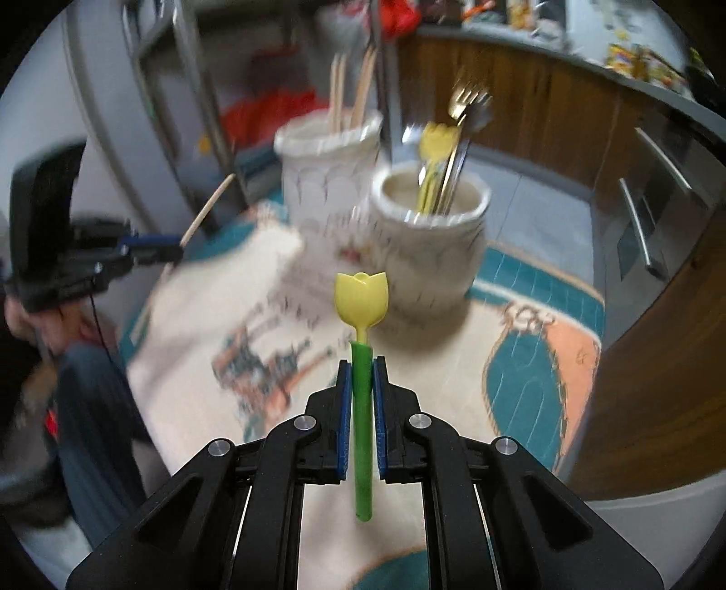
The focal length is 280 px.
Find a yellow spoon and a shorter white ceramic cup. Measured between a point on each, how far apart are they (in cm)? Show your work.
Yellow spoon: pixel (438, 141), depth ≈ 16.9 cm
Shorter white ceramic cup: pixel (429, 241), depth ≈ 16.2 cm
Gap in the image plane ≈ 7.7 cm
Depth gap = 16.9 - 16.2 = 0.7 cm
Straight-line distance = √(gap in the image plane² + depth gap²) = √(7.7² + 0.7²) = 7.7 cm
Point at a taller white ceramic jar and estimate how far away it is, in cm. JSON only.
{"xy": [329, 168], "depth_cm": 16.9}
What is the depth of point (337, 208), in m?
0.187
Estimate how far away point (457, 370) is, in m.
0.198
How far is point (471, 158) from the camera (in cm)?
140.1
